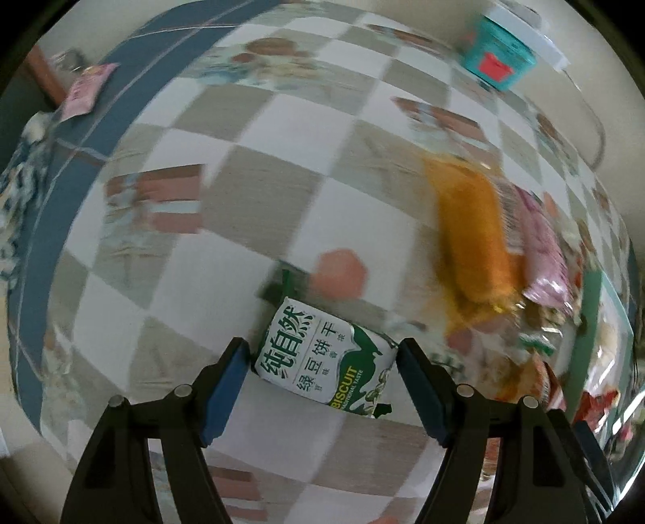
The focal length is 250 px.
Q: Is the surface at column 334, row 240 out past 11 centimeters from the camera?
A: yes
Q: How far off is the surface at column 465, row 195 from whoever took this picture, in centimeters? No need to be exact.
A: 13
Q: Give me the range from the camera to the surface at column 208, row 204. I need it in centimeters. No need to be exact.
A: 14
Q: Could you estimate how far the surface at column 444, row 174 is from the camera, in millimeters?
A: 133
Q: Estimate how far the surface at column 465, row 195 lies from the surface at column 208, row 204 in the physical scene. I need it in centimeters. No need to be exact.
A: 16
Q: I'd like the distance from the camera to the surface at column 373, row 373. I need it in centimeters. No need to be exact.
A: 10
